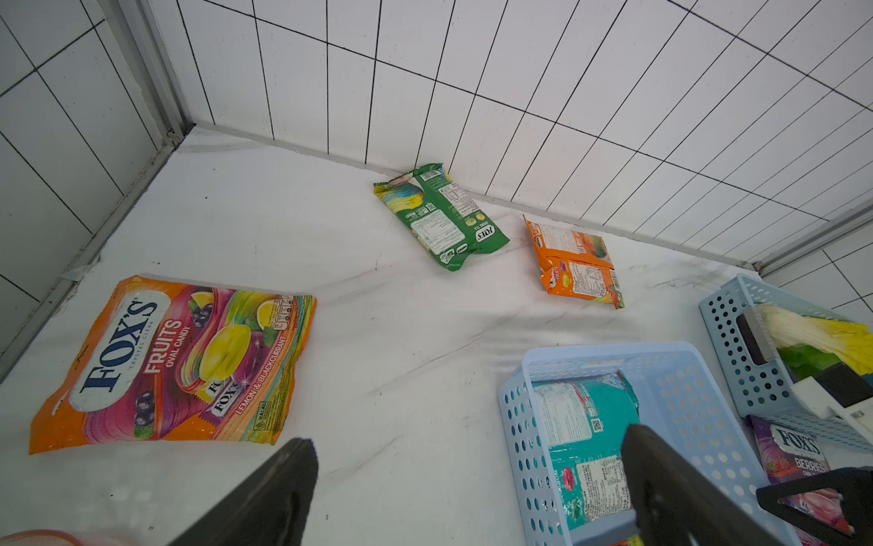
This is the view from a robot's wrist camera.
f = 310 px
camera-frame move from the teal candy bag at (589, 408) to the green bag at (428, 201): 18.3 cm left, 23.7 cm up and 11.6 cm forward
In this photo, the way the orange candy bag at (577, 268) must go, left or right, to reach the green bag at (428, 201) is left.
Vertical direction in the photo, the orange candy bag at (577, 268) to the teal candy bag at (589, 408): down.
